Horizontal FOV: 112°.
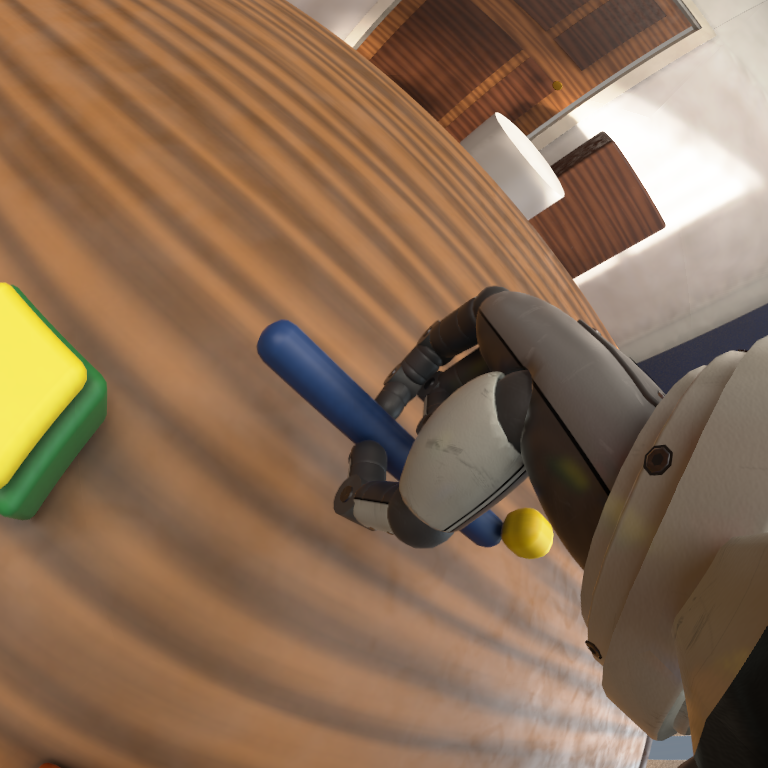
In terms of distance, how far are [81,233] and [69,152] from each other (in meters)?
0.066

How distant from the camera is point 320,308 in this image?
23.0cm

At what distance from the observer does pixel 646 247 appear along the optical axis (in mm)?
2127

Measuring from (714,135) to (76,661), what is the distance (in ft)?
9.596

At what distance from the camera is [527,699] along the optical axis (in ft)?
0.719

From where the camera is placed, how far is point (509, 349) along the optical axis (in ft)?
0.279

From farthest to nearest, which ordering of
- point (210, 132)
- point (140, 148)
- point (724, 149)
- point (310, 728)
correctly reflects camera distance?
point (724, 149) > point (210, 132) > point (140, 148) > point (310, 728)

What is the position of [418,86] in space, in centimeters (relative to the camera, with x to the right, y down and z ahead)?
(20.9, -180.2, 190.7)

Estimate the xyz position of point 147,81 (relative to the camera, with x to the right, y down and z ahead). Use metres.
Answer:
(-0.179, -0.228, 0.197)

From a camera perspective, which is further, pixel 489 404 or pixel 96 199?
pixel 96 199

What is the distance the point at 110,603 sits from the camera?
0.357ft

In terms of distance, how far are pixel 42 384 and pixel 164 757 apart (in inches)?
5.99

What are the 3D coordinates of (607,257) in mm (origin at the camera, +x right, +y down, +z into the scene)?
(1221, -691, 1838)

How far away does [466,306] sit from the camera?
12.3 cm

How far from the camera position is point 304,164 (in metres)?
0.270

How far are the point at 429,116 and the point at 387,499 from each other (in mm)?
589

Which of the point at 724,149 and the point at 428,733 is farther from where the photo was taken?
the point at 724,149

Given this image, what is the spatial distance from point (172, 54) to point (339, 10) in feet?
8.277

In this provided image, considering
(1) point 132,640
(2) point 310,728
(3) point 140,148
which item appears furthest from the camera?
(3) point 140,148

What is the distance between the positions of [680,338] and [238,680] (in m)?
3.350

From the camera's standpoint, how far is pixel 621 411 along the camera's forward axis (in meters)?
0.056

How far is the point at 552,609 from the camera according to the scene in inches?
10.70

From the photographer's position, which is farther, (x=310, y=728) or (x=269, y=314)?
(x=269, y=314)
